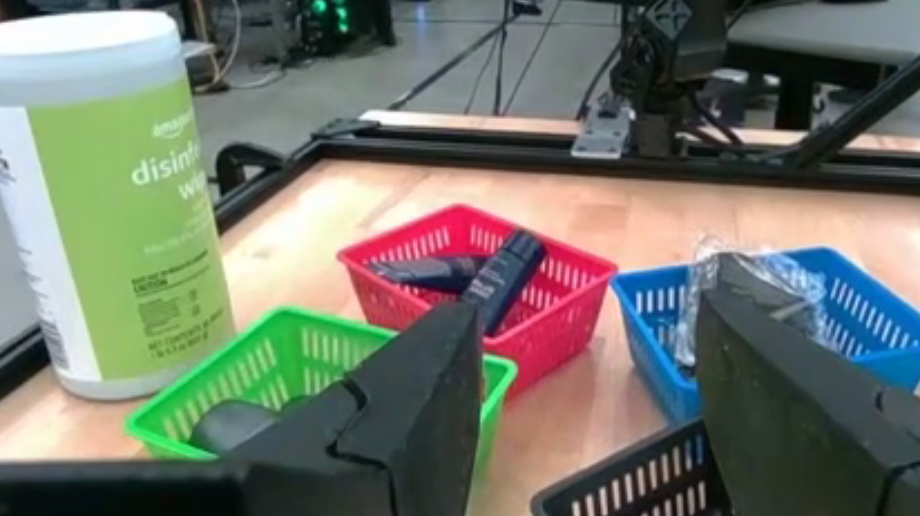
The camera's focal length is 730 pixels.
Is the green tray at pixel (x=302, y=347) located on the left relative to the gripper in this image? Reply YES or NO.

YES

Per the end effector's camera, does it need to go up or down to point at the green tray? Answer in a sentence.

In the wrist camera frame, the gripper points at the green tray by going down.

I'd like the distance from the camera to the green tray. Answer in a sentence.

The green tray lies at roughly 43.2 cm from the camera.

